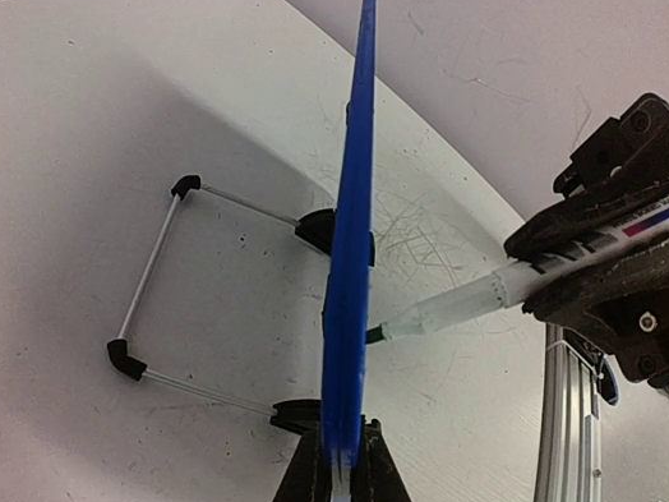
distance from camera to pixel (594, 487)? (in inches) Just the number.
14.6
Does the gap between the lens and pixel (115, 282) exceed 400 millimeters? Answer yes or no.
no
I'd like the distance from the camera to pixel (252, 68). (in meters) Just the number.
0.477
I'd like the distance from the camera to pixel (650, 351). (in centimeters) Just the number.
12.3
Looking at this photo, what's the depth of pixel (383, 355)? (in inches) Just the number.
13.3
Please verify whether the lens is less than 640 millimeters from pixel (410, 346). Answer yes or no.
yes
